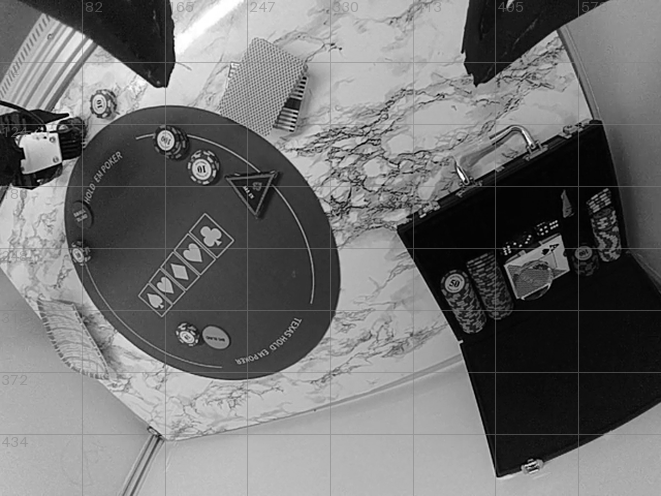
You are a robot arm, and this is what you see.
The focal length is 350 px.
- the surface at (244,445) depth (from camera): 0.651 m
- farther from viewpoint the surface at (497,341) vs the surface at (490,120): the surface at (497,341)
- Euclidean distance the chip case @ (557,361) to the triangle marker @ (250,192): 0.447 m
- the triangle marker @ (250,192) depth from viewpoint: 0.425 m
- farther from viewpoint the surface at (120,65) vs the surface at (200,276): the surface at (200,276)
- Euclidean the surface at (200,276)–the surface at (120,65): 0.329 m
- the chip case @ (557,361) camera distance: 0.357 m
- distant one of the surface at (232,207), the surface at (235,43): the surface at (232,207)
